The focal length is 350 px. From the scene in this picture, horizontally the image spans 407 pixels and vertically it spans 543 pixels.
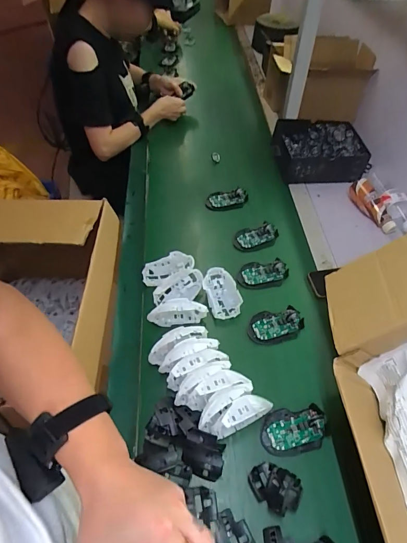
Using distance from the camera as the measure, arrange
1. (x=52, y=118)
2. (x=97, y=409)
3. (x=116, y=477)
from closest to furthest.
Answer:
(x=116, y=477) < (x=97, y=409) < (x=52, y=118)

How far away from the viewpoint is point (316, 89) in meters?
1.055

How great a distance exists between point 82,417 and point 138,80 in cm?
129.8

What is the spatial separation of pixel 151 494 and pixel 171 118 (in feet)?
3.678

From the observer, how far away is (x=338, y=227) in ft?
3.077

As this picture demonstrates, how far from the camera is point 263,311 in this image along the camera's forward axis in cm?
71.2

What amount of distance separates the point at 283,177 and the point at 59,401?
843mm

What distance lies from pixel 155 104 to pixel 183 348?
2.745ft

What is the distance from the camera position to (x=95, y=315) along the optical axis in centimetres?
116.7

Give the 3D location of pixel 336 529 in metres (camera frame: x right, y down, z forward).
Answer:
(0.194, 0.377, 0.472)

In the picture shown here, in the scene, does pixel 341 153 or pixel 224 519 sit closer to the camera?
pixel 224 519

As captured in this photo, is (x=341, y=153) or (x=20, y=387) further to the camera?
(x=341, y=153)

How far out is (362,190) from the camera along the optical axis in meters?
0.901

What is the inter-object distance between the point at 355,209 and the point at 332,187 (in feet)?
0.339

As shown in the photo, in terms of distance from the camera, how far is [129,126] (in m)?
1.100

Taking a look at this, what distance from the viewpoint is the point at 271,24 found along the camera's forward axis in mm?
1485

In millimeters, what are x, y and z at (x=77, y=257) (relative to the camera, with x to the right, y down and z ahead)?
(-382, -38, 1086)

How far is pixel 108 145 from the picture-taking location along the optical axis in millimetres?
1070

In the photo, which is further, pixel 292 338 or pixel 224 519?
pixel 292 338

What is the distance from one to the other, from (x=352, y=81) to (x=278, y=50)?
0.935 ft

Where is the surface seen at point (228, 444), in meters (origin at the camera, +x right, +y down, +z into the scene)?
(0.040, 0.284, 0.549)

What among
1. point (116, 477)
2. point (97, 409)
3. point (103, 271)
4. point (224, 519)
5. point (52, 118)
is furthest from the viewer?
point (52, 118)

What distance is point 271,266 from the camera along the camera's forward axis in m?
0.779
